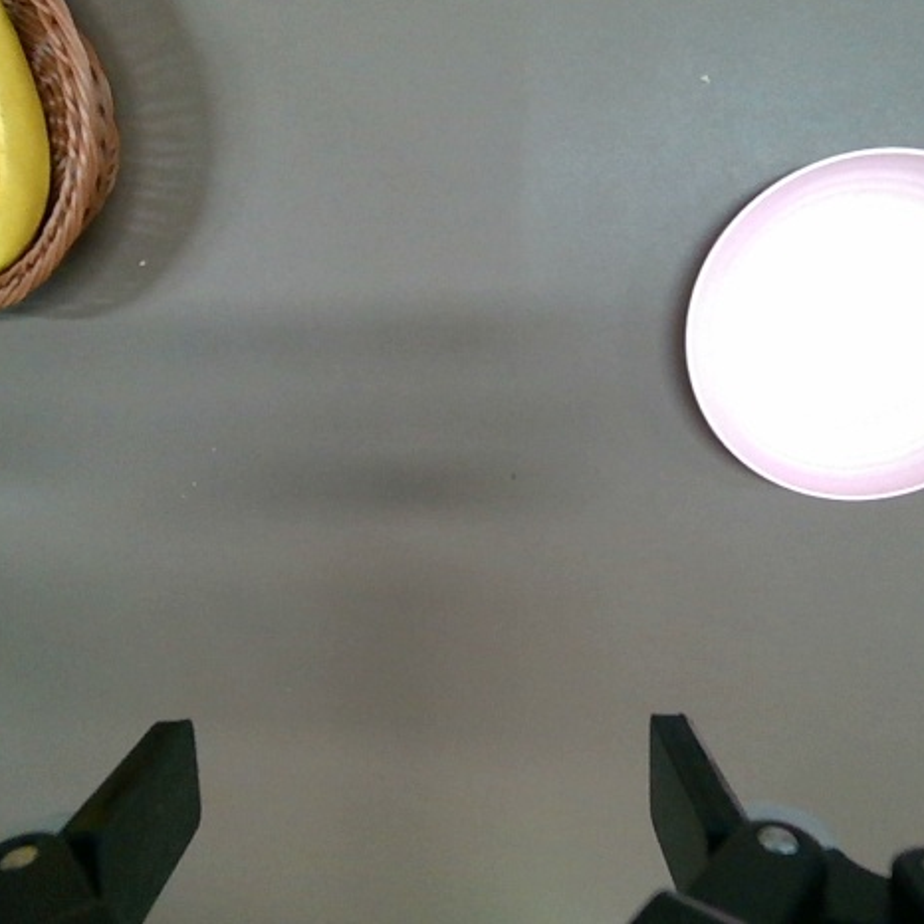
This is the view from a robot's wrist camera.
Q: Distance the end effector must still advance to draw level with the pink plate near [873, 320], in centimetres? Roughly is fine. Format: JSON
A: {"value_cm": 29}
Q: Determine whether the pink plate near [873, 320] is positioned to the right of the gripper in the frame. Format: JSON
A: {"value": true}
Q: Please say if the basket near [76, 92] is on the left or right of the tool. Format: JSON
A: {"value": "left"}
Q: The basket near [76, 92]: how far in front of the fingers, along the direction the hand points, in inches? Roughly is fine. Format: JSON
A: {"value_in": 11}
